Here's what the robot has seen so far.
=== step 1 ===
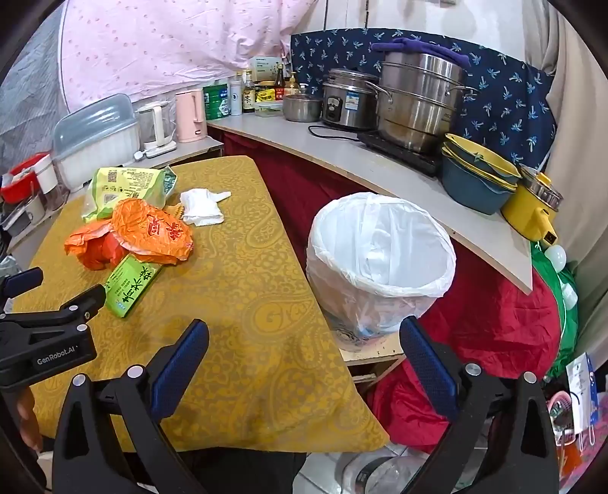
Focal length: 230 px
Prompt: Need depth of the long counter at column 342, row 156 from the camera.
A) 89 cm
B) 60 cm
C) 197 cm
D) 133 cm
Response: B

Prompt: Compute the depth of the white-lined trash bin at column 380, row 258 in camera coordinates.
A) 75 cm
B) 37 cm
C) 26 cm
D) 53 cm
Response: D

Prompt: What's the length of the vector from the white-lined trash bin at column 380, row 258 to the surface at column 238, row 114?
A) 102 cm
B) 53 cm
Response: A

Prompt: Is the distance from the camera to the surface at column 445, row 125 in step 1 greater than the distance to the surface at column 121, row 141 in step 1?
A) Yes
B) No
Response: B

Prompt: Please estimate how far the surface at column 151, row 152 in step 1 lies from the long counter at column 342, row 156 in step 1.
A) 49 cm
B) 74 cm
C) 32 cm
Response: B

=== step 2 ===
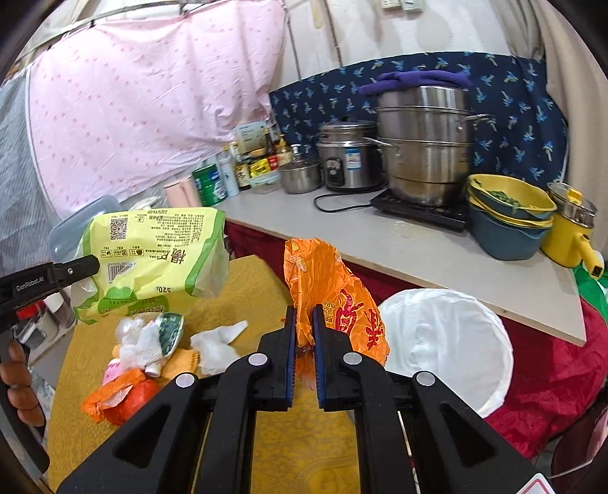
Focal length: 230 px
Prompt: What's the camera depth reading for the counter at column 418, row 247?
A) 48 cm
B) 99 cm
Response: A

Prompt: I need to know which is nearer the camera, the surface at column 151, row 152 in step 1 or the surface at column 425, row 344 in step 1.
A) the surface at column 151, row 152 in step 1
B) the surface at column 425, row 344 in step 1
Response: B

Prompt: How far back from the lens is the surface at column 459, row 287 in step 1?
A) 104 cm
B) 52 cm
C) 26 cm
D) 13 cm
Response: B

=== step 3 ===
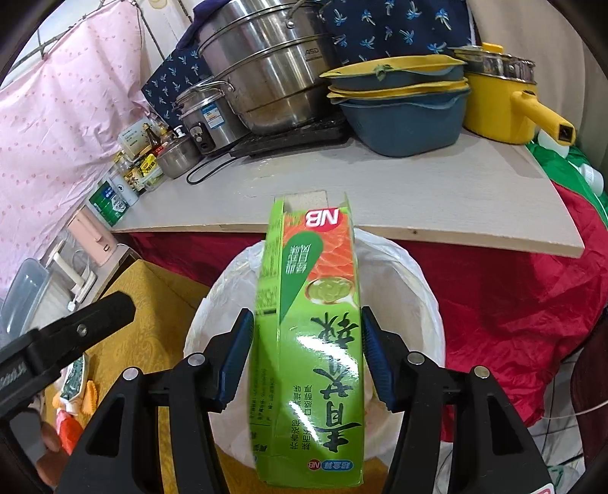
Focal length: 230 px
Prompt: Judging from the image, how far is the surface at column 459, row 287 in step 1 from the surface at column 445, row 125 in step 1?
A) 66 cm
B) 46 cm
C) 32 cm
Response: B

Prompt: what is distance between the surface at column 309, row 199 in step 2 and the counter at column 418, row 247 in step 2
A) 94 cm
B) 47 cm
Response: B

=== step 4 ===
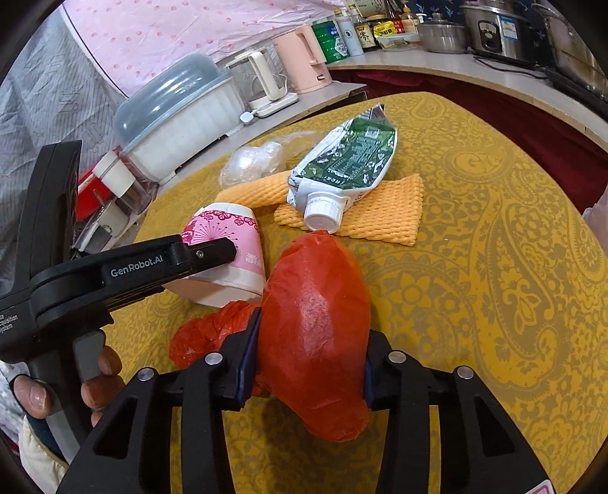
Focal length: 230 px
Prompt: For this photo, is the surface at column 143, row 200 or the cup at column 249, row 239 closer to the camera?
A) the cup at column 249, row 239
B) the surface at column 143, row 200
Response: A

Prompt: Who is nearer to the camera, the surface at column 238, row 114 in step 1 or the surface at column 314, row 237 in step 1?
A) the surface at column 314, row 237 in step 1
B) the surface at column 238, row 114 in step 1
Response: A

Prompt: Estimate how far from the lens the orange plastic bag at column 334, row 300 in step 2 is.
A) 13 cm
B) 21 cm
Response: A

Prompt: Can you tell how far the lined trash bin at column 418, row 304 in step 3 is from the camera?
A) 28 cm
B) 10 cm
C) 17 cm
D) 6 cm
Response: C

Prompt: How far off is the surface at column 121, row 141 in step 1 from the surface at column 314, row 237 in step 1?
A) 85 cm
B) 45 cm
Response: A

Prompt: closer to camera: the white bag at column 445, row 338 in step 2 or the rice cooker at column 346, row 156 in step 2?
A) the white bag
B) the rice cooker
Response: A

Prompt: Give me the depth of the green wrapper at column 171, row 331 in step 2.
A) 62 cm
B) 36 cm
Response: B

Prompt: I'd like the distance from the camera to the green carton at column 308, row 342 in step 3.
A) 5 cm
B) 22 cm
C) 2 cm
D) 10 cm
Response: D

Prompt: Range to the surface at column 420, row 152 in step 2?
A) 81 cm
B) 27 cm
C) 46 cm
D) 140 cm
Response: C

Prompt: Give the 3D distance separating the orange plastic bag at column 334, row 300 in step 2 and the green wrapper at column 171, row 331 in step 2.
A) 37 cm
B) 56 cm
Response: A

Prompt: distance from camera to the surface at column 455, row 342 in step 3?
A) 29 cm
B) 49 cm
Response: B

